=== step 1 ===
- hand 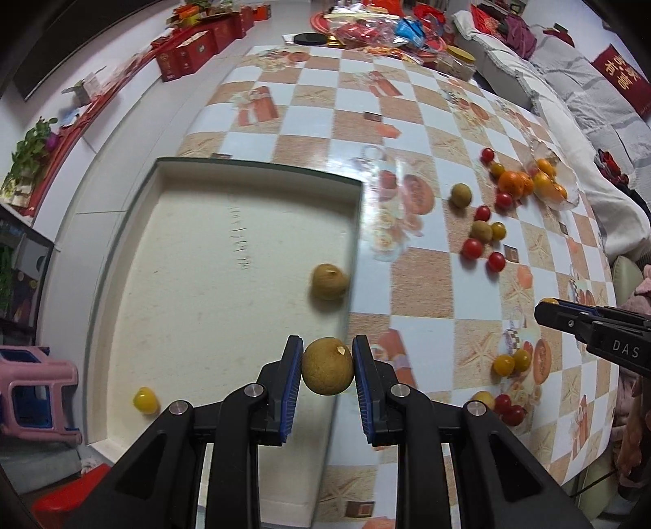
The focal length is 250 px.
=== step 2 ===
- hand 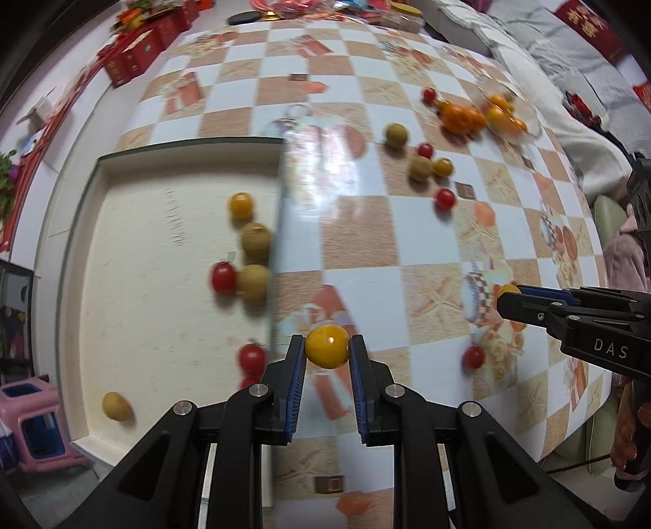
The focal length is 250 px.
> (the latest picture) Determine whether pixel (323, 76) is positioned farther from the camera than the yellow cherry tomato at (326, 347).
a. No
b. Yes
b
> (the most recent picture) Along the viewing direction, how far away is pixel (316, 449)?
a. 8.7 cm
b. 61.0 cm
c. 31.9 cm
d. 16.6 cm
d
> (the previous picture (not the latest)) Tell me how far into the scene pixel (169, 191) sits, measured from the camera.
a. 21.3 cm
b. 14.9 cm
a
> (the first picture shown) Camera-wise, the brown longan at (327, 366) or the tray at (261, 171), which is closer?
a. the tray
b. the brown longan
b
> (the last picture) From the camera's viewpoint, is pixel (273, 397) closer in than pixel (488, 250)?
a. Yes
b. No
a
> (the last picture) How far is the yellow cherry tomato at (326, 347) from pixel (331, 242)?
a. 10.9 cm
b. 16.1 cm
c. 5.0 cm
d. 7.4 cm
a
